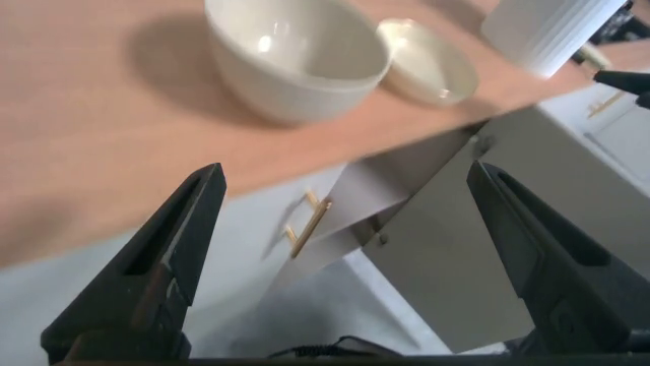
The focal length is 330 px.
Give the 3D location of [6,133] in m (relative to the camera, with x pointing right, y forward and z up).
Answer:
(-0.158, 0.162, 0.026)

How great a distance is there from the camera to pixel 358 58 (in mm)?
287

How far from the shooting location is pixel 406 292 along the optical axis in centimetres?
91.7

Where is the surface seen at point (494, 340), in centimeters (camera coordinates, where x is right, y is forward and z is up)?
(40.2, 78.0, -36.8)

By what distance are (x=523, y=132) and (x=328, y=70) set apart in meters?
0.417

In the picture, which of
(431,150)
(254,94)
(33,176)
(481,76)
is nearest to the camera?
(33,176)

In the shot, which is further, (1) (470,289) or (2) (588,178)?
(1) (470,289)

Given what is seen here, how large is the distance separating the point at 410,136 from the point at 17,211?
265mm

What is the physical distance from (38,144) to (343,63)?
226 millimetres

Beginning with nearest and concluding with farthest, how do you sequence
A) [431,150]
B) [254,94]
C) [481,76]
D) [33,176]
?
[33,176]
[254,94]
[481,76]
[431,150]

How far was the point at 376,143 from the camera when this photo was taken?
0.267m

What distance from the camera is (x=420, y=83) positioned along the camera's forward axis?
13.00 inches

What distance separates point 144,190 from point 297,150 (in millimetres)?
99

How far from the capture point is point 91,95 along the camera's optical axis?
195 mm

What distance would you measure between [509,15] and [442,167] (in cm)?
29.0

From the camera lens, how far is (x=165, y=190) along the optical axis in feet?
0.591

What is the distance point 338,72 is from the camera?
29.8 cm

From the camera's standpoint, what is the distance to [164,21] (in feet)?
0.871

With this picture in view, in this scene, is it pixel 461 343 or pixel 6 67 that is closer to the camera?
pixel 6 67

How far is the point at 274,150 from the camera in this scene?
225 millimetres

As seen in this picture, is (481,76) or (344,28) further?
(481,76)

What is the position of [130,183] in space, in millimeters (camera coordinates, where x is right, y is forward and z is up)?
(-102, 172, 1)

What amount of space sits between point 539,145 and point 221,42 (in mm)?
541
